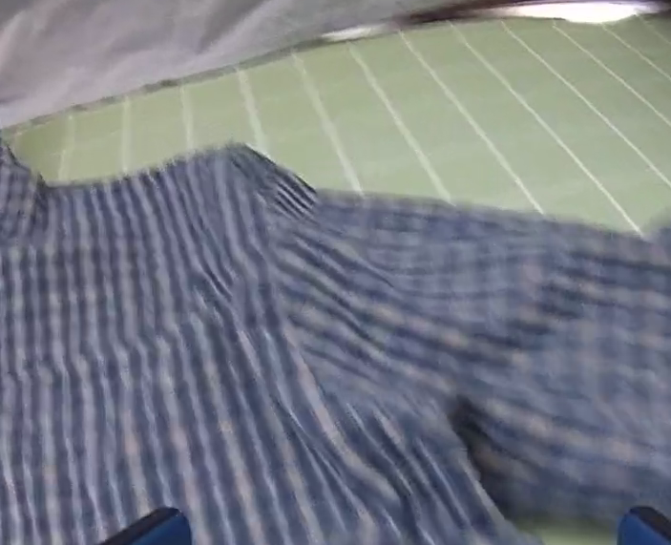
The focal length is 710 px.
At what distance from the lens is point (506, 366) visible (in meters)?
0.23

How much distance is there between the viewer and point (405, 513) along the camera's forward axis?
192 mm

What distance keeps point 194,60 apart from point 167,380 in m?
0.29

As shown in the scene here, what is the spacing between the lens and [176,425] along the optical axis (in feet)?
0.79

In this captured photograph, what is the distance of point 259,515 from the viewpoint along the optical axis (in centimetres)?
20.8

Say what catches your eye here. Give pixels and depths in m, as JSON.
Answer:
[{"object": "mat", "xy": [587, 136], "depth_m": 0.375}]

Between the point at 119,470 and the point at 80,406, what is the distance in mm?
37

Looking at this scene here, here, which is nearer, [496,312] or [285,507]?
[285,507]

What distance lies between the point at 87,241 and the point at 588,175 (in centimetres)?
24.9

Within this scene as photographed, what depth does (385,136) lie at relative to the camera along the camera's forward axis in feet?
1.27

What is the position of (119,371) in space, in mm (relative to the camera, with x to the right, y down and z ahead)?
(-83, 37, 262)

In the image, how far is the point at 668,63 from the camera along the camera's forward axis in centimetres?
44.4

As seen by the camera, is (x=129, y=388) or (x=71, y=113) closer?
(x=129, y=388)

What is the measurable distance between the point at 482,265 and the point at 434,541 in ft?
0.41

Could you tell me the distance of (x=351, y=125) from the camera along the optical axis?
398mm

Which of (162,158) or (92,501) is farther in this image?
(162,158)

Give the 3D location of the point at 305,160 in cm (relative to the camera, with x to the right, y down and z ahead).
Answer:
(-1.6, -5.9, 37.5)

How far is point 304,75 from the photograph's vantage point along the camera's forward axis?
45.0 centimetres
